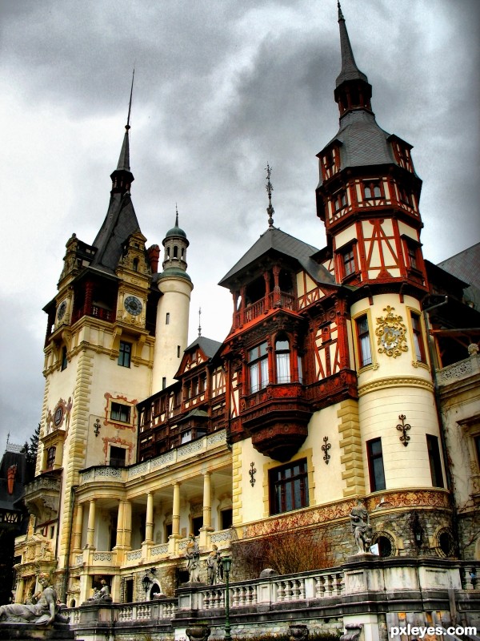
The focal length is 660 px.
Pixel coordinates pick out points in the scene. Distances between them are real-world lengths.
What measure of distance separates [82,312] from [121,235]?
9.07m

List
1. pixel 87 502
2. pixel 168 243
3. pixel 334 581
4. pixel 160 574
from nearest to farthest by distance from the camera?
pixel 334 581, pixel 160 574, pixel 87 502, pixel 168 243

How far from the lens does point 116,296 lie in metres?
48.5

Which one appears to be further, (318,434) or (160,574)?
(160,574)

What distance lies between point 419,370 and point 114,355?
2633 centimetres

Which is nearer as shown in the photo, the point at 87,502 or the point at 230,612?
the point at 230,612

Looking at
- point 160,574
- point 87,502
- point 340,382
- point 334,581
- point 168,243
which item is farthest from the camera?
point 168,243

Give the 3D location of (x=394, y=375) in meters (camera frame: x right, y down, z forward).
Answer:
(6.05, 2.14, 25.66)

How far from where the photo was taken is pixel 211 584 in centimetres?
2144

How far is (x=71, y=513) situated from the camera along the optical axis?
41.6 meters

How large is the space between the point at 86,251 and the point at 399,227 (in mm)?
29354

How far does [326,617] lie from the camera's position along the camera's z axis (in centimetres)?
1641

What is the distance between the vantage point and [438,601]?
49.8 feet

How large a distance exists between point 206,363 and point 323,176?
13.3m

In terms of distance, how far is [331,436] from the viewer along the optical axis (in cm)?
2620

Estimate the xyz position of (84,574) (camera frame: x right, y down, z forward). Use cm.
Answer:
(-902, 1467, 3803)

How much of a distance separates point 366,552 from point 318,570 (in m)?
1.71

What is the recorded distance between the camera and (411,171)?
1241 inches

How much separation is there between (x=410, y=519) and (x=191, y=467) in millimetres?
15366

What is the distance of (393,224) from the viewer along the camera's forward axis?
93.9 ft

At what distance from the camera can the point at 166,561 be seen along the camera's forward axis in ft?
113

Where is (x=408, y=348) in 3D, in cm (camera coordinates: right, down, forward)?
(672, 113, 2619)

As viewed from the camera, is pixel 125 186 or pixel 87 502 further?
pixel 125 186
